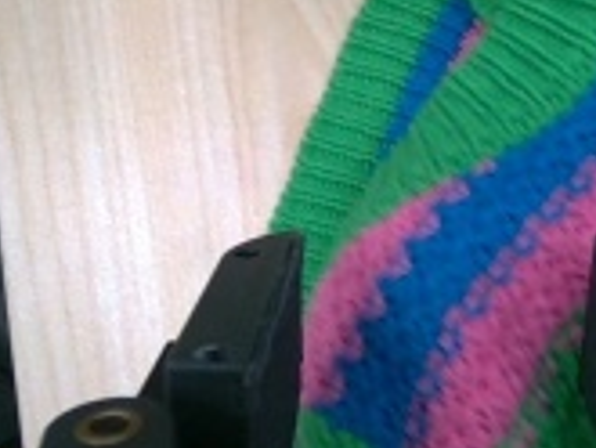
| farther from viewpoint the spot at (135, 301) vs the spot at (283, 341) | spot at (135, 301) |
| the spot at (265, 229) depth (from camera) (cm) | 16.3 |
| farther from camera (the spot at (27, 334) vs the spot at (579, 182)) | spot at (27, 334) |
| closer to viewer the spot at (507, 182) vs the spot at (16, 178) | spot at (507, 182) |
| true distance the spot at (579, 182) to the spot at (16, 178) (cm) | 12.2 |
